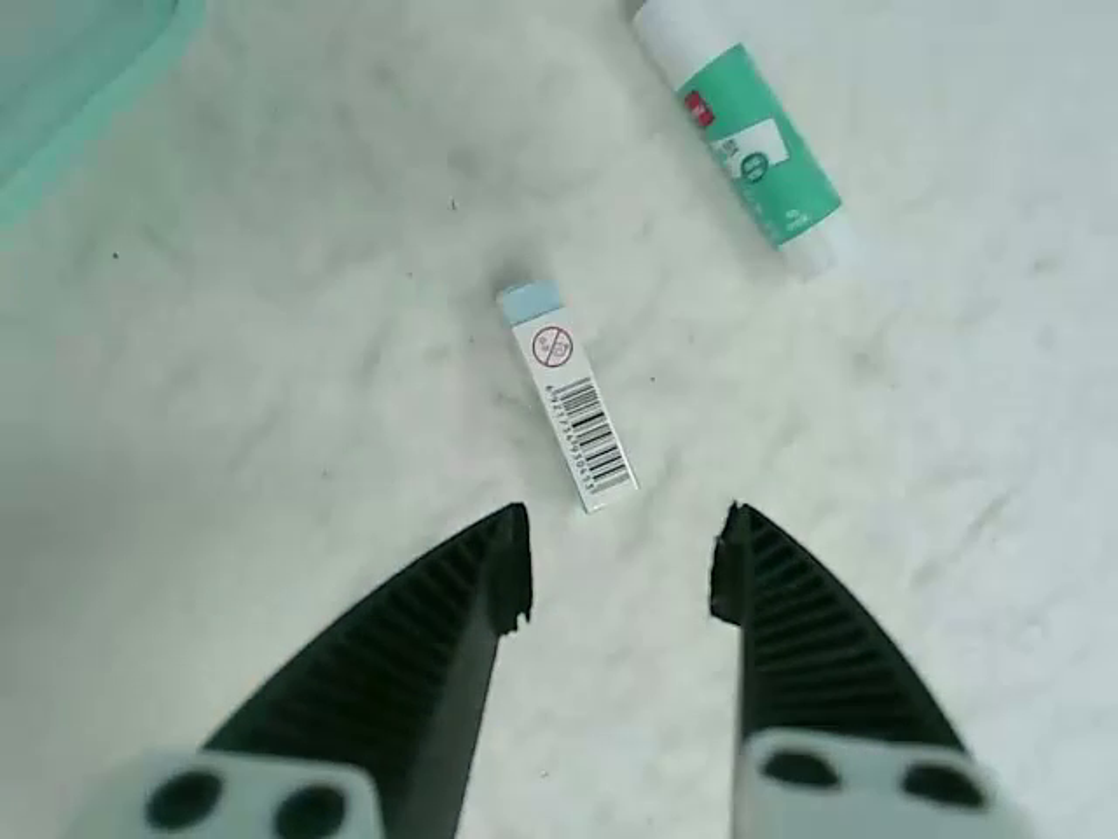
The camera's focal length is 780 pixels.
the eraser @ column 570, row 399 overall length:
5.9 cm
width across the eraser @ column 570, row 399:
1.5 cm
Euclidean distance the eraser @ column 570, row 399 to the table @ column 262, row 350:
7.8 cm
